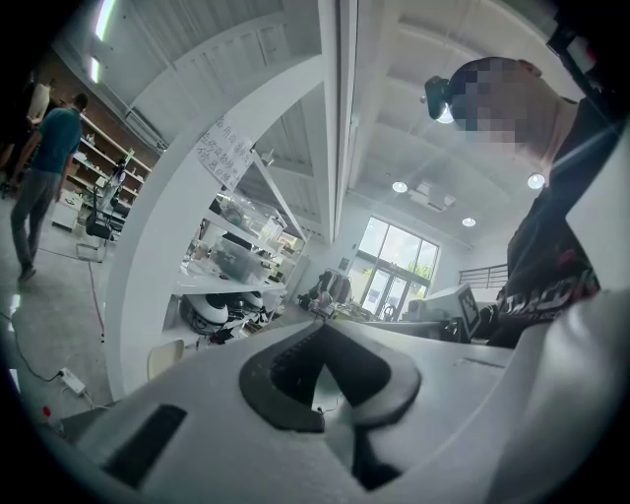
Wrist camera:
In this image, the depth of the spot at (286,142) is roughly 2.00 meters.
In this image, the depth of the spot at (335,156) is roughly 1.91 meters.
In this image, the depth of the spot at (232,269) is roughly 1.28 meters.
In this image, the depth of the spot at (389,188) is roughly 5.48 meters.
In this image, the depth of the spot at (382,186) is roughly 5.54 meters.
In this image, the depth of the spot at (241,283) is roughly 1.28 meters.
The distance between the camera and the spot at (309,112) comes out to 1.09 meters.
